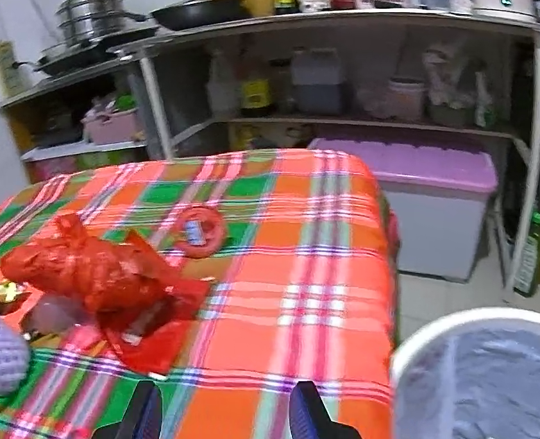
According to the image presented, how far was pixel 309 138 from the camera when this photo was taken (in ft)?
4.390

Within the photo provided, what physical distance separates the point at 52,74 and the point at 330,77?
0.929 meters

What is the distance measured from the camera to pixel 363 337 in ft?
0.783

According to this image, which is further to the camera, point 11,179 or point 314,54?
point 11,179

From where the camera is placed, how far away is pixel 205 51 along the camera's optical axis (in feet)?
4.165

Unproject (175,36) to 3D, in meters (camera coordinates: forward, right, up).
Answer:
(0.945, -0.230, 0.494)

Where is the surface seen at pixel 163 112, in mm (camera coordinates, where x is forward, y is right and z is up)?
(1121, -307, 327)

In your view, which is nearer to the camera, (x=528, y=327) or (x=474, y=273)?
(x=528, y=327)

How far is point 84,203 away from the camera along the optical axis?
50.1 cm

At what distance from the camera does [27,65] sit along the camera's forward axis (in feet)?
4.269

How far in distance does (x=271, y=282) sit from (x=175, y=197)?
0.744 ft

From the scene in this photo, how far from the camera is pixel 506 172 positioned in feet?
3.781

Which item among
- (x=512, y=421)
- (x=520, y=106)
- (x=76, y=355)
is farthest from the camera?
(x=520, y=106)

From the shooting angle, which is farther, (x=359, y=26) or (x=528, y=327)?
(x=359, y=26)

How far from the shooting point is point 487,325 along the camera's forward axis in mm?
301

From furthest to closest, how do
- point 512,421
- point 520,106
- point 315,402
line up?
point 520,106 → point 512,421 → point 315,402

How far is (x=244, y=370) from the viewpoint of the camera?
22.3cm

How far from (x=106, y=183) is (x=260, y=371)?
427 mm

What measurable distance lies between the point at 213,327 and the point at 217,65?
116.6 centimetres

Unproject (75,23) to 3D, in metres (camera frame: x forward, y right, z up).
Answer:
(1.140, -0.636, 0.722)

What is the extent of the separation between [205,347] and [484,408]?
304mm

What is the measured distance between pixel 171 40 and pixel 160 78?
0.136 meters

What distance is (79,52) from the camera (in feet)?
3.518
